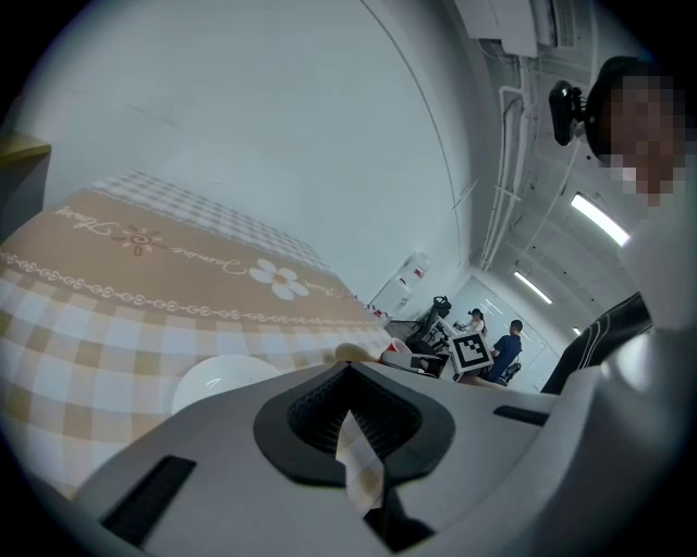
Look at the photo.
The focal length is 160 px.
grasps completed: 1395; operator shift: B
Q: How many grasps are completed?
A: 1395 grasps
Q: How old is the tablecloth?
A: The photo can't tell me how old the tablecloth is.
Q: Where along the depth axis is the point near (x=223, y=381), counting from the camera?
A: That's 14.9 cm.
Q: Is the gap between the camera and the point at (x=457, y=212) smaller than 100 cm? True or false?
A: false
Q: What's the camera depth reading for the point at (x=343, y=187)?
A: About 96.4 cm from the camera.
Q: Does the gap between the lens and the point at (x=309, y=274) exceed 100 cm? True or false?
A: false
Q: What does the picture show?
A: A fisheye view from a gripper beside a table with a checked, floral tablecloth, with people and equipment in the background of a white room.
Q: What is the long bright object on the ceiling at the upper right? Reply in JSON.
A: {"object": "ceiling light"}
